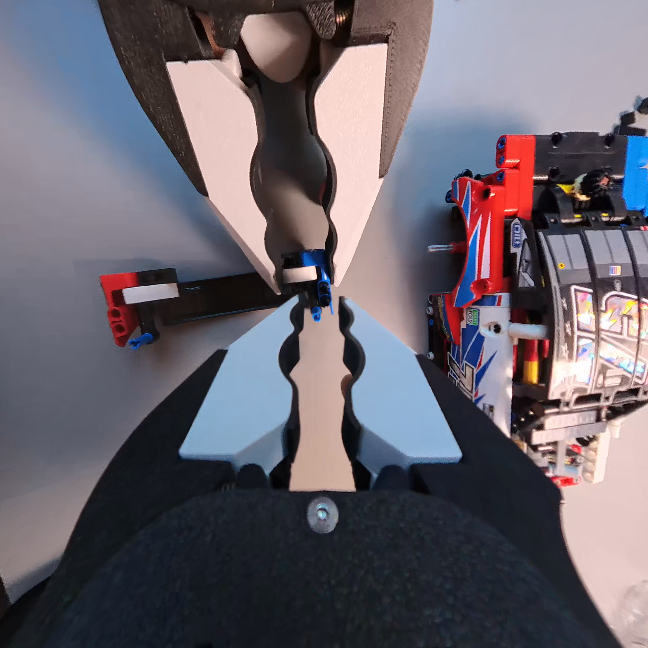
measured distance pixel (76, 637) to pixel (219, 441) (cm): 3
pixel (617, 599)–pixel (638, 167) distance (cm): 38
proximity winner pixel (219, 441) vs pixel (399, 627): pixel (399, 627)
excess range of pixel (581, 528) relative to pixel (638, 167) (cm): 9
